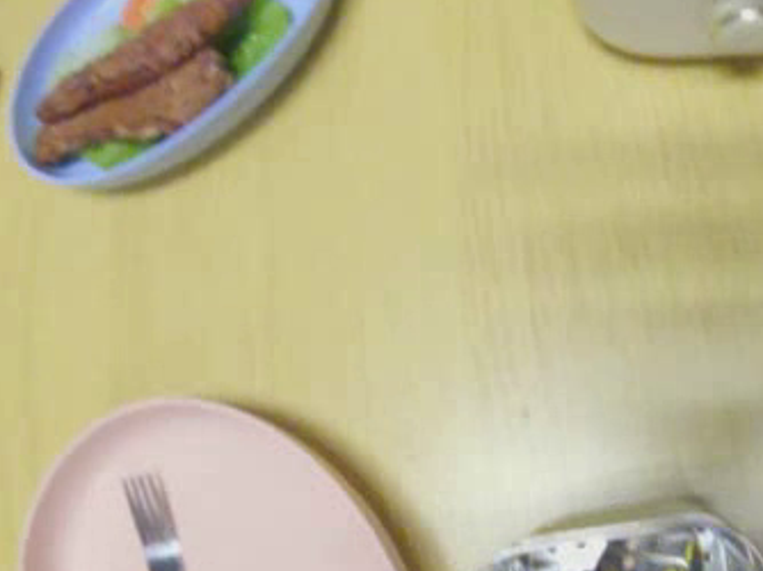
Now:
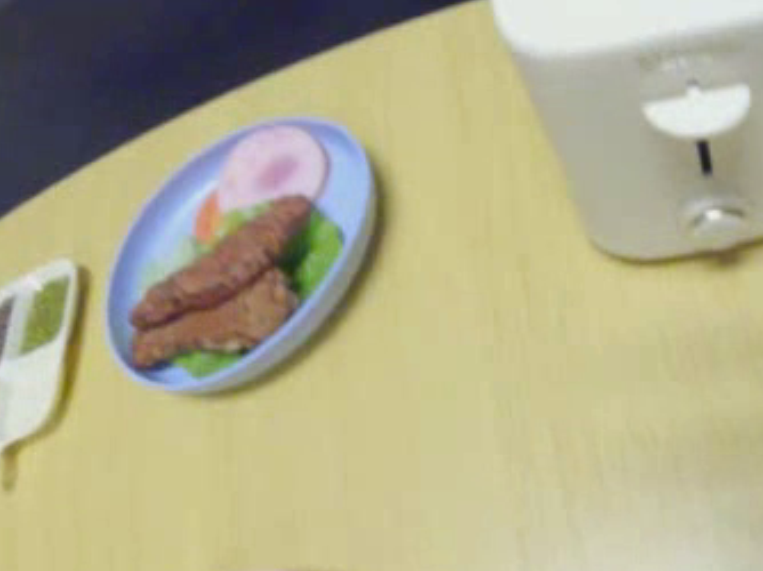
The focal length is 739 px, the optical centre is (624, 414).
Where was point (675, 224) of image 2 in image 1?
[700, 21]
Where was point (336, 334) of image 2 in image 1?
[272, 120]
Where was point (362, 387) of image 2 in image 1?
[298, 182]
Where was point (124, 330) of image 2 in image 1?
[29, 124]
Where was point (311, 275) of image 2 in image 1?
[249, 56]
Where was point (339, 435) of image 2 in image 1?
[266, 237]
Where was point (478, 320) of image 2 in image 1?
[444, 112]
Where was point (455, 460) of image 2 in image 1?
[402, 268]
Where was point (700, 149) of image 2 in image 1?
out of view
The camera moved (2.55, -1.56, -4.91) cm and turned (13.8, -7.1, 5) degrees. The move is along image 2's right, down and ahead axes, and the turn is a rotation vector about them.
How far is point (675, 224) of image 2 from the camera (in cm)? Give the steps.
Match in image 1: (700, 21)
Lens distortion: too large to triangulate
Depth by eye ~ 32.7 cm
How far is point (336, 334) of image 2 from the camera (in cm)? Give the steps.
Match in image 1: (272, 120)
Lens distortion: too large to triangulate
Depth by eye ~ 39.1 cm
